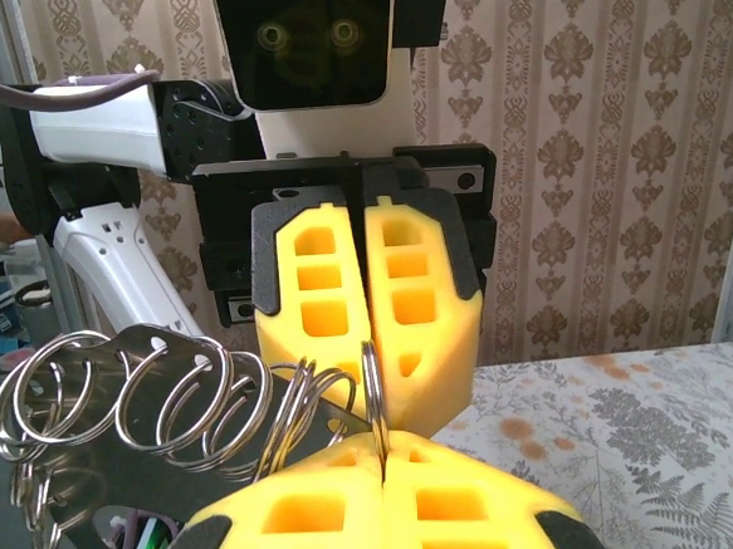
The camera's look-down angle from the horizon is 20°.
